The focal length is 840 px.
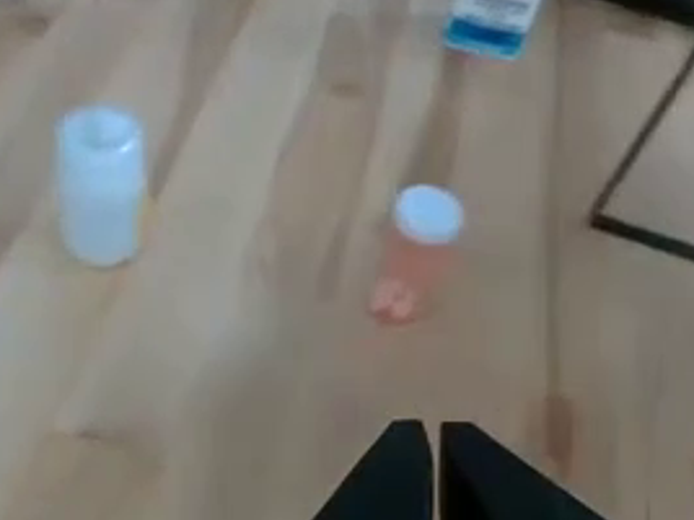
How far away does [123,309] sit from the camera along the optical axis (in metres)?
0.340

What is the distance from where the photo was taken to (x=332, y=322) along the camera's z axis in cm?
35.7

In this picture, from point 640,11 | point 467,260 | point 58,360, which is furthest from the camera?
point 640,11

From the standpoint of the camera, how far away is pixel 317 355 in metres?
0.344

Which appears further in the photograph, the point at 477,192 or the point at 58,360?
the point at 477,192

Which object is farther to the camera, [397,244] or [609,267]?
[609,267]

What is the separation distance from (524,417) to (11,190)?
23.7cm

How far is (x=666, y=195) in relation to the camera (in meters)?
0.465

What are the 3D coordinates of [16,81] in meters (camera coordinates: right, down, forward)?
(-0.157, -0.084, 0.414)

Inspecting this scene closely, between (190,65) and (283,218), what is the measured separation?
0.365 ft

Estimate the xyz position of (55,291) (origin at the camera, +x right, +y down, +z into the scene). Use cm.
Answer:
(-11.5, 1.3, 33.9)

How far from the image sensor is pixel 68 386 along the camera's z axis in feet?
1.022

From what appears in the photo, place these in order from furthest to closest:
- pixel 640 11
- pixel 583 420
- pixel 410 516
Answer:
1. pixel 640 11
2. pixel 583 420
3. pixel 410 516

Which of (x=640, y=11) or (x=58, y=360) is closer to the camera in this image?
(x=58, y=360)

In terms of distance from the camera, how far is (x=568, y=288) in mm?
401

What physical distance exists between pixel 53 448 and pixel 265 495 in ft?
0.248

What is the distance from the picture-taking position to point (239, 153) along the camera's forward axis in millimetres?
413

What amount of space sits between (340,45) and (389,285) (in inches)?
7.55

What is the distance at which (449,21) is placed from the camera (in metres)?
0.506

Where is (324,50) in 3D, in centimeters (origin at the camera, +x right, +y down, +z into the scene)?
(-1.2, -11.6, 48.4)

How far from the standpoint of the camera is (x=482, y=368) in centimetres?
35.7

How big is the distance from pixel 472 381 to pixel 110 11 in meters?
0.279

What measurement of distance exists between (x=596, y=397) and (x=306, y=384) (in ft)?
0.417
